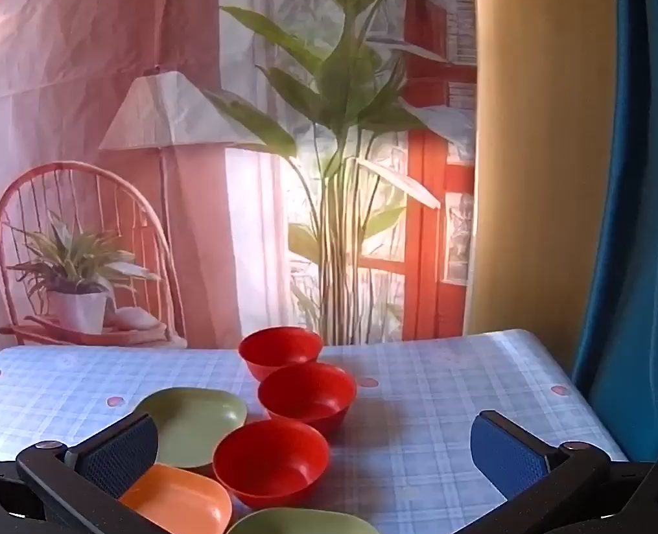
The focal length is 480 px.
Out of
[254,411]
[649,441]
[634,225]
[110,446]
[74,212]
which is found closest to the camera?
[110,446]

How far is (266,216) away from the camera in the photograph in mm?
777

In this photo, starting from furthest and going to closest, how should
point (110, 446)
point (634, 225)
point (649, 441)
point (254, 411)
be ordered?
point (634, 225) → point (254, 411) → point (649, 441) → point (110, 446)

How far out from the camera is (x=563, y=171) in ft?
2.497

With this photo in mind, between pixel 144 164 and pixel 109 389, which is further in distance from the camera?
pixel 144 164

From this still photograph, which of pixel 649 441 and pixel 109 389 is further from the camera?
pixel 109 389

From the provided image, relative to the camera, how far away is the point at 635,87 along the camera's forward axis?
0.617m

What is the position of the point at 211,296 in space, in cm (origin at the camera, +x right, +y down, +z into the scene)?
(-20.6, 5.1, 83.6)

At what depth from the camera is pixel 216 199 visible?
0.769m

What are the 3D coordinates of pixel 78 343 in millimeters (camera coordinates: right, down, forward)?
(-508, 150, 884)

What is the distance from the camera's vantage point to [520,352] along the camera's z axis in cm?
70.3

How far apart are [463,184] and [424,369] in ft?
0.946

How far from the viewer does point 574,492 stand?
0.067m

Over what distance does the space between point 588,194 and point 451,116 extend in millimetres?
300

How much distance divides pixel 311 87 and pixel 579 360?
2.196 feet

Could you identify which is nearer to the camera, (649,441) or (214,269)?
(649,441)

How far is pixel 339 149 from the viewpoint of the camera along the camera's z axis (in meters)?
0.728

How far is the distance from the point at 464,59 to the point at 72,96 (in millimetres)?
639

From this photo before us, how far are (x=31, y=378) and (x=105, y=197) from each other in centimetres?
33.1

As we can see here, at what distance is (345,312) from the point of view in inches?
32.33

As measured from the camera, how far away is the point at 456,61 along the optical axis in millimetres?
666

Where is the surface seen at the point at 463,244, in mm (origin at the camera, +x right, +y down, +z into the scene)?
(215, -37, 758)

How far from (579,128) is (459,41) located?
0.266 m
